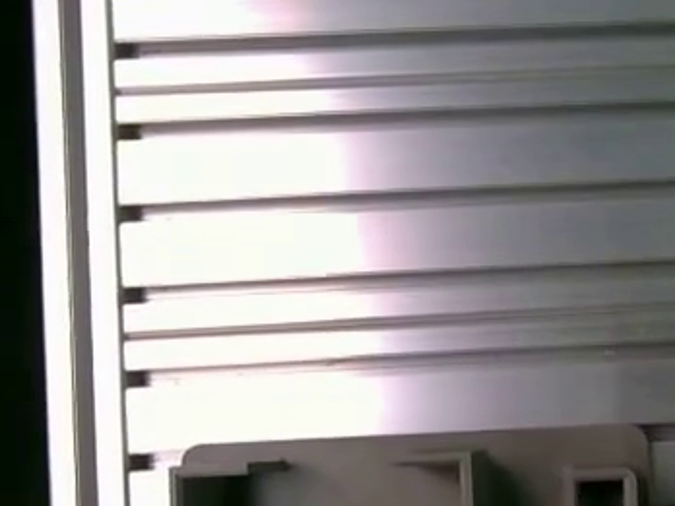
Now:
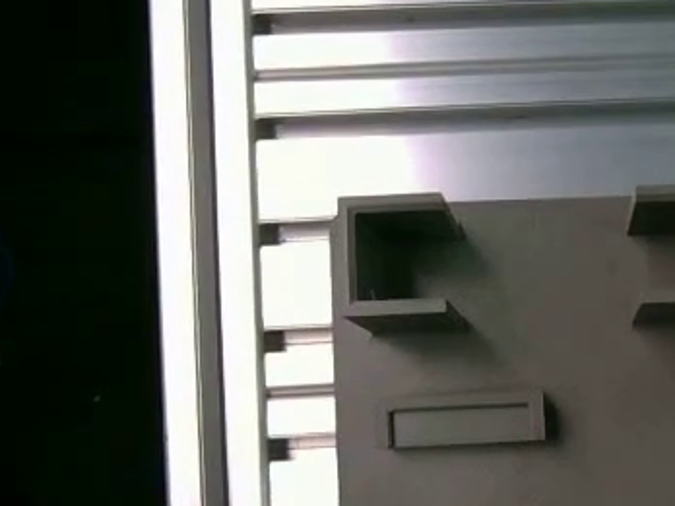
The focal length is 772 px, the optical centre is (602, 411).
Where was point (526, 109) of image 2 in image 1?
[337, 362]
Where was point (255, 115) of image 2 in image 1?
[125, 368]
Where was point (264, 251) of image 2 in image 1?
[132, 475]
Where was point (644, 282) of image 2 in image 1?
[425, 503]
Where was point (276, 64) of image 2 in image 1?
[142, 327]
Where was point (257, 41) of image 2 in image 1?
[126, 309]
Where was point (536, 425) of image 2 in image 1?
out of view
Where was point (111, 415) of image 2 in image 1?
hidden
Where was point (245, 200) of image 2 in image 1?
[117, 437]
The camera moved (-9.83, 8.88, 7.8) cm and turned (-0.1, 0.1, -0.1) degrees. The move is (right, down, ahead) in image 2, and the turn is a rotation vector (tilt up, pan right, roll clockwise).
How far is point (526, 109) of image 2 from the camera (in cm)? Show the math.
In image 1: (337, 362)
Lens distortion: small
Without the rotation = (337, 362) rotated by (0.1, -0.1, 0.1) degrees = (336, 360)
Shift in y = 360 - 109 = 251 px
Pixels from centre = 360 - 411 = -51 px
Depth = (focal length * move down - pixels from centre * move ahead) / shift = (772 * 8.88 - (-51) * 7.8) / 251 = (6855.36 - (-397.8)) / 251 = 7253.16 / 251 = 28.9 cm
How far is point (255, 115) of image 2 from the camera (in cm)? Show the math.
In image 1: (125, 368)
Lens distortion: small
Without the rotation = (125, 368) rotated by (0.1, -0.1, 0.1) degrees = (123, 366)
Shift in y = 366 - 115 = 251 px
Pixels from centre = 366 - 411 = -45 px
Depth = (focal length * move down - pixels from centre * move ahead) / shift = (772 * 8.88 - (-45) * 7.8) / 251 = (6855.36 - (-351)) / 251 = 7206.36 / 251 = 28.7 cm
